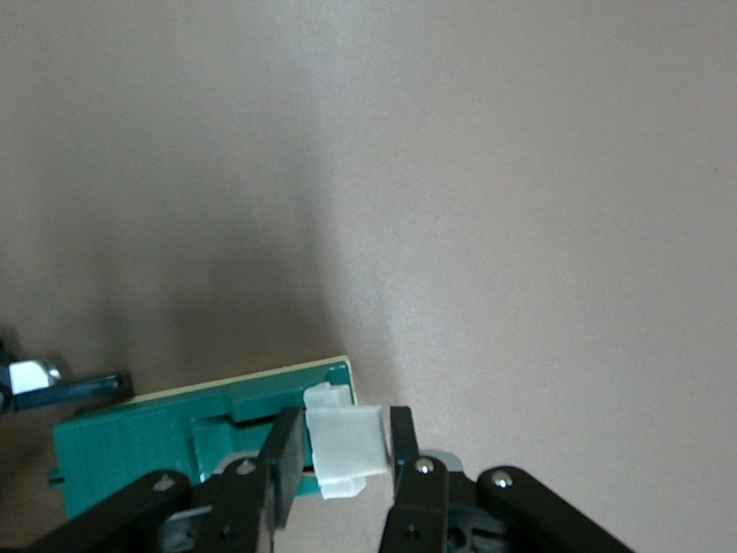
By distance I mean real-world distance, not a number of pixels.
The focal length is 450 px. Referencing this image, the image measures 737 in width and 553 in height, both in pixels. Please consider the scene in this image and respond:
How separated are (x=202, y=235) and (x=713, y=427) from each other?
28.8 cm

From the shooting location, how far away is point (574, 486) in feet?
0.753

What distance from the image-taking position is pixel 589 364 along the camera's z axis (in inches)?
9.20

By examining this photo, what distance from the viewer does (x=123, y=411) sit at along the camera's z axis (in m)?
0.178

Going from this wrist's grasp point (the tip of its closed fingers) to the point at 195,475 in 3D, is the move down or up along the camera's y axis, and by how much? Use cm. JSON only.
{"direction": "down", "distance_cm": 2.0}

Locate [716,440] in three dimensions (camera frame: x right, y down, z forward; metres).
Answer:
(0.188, 0.089, 0.241)

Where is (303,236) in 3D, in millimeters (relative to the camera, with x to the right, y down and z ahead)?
(-33, -20, 218)

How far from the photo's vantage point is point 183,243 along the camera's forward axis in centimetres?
21.1

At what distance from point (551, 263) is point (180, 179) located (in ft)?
0.627

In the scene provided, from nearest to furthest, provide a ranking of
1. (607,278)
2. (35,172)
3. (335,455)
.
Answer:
1. (335,455)
2. (35,172)
3. (607,278)

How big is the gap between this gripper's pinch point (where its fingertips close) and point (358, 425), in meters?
0.012

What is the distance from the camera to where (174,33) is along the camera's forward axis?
0.706ft

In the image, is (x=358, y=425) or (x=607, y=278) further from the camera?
(x=607, y=278)

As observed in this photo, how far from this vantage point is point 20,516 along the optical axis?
19.7cm

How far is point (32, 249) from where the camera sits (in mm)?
202

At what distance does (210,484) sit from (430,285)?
0.454 feet

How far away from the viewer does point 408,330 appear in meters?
0.222

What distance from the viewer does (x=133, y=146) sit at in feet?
0.690

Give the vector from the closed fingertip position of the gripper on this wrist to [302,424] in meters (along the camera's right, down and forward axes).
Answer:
(-0.014, -0.006, -0.001)

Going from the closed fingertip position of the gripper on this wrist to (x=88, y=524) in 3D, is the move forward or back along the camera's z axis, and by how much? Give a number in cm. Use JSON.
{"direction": "back", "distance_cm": 6.9}

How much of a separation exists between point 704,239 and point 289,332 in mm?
232

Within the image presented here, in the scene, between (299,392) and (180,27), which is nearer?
(299,392)

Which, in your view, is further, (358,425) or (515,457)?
(515,457)

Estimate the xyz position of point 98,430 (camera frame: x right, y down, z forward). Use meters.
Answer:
(-0.109, 0.061, 0.176)

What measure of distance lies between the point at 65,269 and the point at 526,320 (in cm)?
22.5

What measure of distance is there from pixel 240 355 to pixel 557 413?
164mm

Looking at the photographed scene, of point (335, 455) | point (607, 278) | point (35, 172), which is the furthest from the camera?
point (607, 278)
